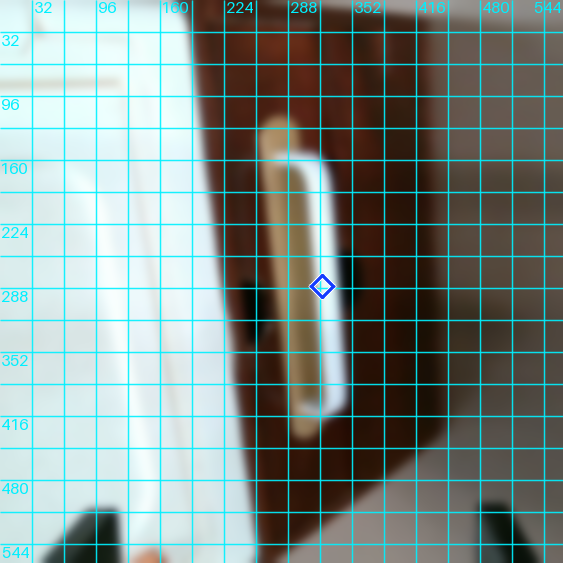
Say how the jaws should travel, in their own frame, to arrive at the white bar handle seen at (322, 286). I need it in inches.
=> right: 0.1; up: 0.8; forward: 8.1
